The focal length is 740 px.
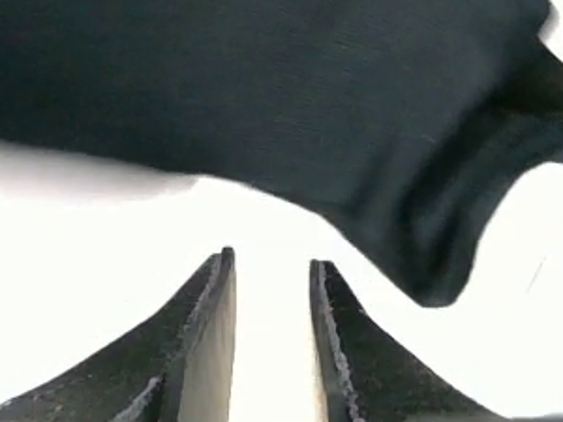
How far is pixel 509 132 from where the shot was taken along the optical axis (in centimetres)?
20.9

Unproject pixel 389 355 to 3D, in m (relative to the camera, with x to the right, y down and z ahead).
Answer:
(0.014, 0.018, 0.093)

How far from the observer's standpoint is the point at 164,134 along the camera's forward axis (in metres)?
0.155

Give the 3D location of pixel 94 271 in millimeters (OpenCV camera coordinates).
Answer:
(-41, 13, 163)

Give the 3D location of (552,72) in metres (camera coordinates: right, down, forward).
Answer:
(0.077, -0.039, 0.204)

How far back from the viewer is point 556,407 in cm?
36.1

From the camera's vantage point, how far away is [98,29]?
0.446 feet

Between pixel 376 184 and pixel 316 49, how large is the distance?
0.043 meters

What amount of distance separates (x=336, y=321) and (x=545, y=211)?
0.205 metres

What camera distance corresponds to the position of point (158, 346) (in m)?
0.096

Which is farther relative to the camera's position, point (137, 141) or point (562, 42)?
point (562, 42)

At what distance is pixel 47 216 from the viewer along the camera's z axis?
151 millimetres

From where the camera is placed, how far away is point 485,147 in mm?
206

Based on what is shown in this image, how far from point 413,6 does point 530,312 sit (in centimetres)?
17.2

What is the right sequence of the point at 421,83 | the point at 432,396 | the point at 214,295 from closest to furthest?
the point at 432,396
the point at 214,295
the point at 421,83

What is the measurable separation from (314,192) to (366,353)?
0.309ft

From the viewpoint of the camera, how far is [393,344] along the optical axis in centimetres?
9.7

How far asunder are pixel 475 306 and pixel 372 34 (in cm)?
13.8

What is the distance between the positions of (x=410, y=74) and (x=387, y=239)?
0.046 m

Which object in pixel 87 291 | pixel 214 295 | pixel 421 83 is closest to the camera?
pixel 214 295

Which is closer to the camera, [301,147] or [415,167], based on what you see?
[301,147]

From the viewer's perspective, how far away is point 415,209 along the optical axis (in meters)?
0.203

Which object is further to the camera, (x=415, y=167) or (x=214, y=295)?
(x=415, y=167)
